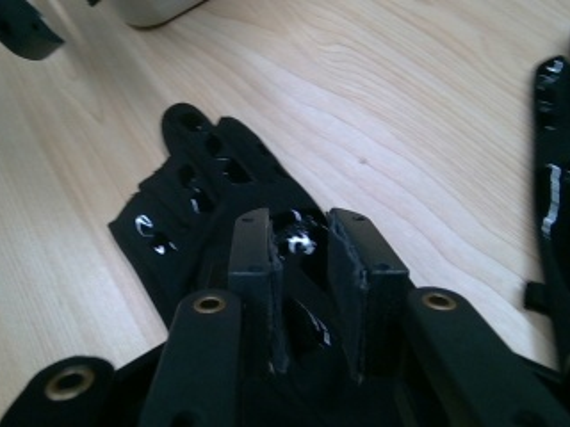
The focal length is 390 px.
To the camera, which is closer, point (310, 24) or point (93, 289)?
point (93, 289)

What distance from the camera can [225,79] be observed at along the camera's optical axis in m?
0.26

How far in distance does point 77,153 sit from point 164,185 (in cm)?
7.6

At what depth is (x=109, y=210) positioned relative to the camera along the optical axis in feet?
0.73

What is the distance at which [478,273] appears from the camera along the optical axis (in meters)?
0.19

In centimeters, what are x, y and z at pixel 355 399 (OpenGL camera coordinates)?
(3.0, -7.9, -16.6)

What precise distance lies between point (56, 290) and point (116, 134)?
104mm

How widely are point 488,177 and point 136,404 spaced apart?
0.21 meters

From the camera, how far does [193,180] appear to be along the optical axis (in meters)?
0.21

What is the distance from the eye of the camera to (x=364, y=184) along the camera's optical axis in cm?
21.8

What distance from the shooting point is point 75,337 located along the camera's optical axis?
0.633 feet

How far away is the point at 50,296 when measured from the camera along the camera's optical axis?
203 millimetres

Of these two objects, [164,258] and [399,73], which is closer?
[164,258]

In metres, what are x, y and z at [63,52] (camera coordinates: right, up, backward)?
(-0.167, 0.122, -0.282)

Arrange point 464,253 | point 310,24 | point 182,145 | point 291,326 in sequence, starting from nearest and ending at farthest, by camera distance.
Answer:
point 291,326, point 464,253, point 182,145, point 310,24

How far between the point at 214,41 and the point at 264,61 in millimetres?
43

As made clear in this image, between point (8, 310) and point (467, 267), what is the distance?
24.1 cm

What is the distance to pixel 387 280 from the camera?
0.07 m

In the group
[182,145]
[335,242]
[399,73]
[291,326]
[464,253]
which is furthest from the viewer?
[399,73]

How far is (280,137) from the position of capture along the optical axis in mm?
235

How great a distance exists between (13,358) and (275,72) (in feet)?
0.74

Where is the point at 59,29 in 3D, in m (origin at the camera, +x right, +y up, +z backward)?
(-0.177, 0.145, -0.293)
